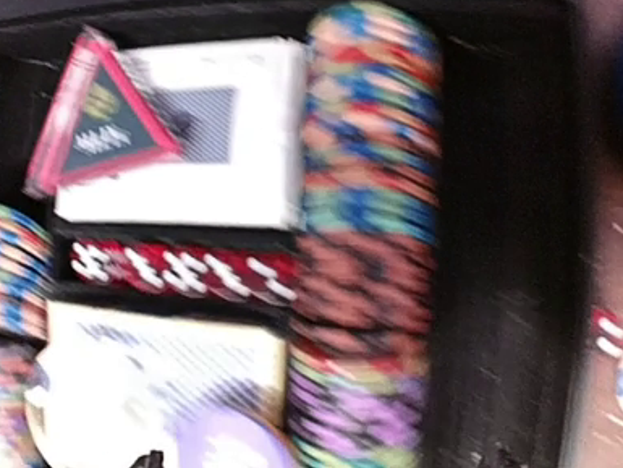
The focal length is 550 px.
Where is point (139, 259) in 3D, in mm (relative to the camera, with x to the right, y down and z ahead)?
(-63, 10, 196)

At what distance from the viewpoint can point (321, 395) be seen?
0.159 m

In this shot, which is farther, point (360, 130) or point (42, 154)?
point (42, 154)

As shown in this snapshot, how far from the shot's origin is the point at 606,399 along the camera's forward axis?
0.596 feet

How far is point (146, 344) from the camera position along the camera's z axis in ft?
0.613

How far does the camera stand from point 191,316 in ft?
0.617

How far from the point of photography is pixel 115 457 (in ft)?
0.592

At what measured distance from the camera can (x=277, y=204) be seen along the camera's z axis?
178mm

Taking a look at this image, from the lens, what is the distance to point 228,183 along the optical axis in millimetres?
180

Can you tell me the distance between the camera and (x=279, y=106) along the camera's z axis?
0.579 feet

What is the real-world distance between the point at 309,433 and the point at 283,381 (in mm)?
23

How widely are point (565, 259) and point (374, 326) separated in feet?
0.223

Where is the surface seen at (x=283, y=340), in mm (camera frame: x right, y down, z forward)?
(-9, 35, 178)

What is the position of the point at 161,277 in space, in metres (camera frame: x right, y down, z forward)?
(-0.055, 0.016, 0.196)

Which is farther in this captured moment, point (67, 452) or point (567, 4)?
point (67, 452)

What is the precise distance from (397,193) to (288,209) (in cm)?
3.9

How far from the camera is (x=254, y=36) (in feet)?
0.602

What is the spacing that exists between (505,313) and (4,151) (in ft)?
0.707

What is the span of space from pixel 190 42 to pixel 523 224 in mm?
136

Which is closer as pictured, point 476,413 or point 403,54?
point 403,54
